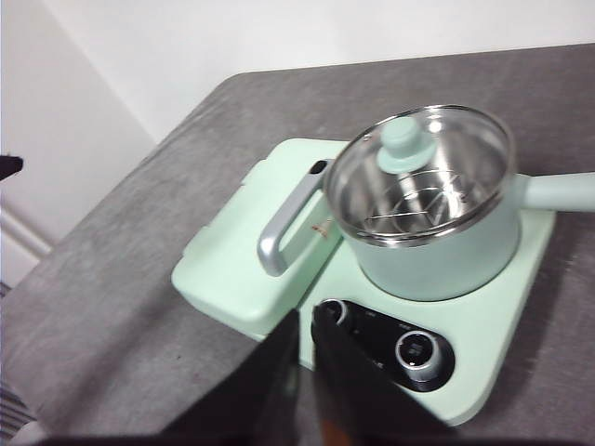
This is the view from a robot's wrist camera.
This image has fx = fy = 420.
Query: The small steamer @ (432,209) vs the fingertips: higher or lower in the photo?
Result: Higher.
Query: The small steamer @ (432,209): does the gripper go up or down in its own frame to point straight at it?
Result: Down.
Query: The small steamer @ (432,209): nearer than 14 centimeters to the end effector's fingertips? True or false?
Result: False.
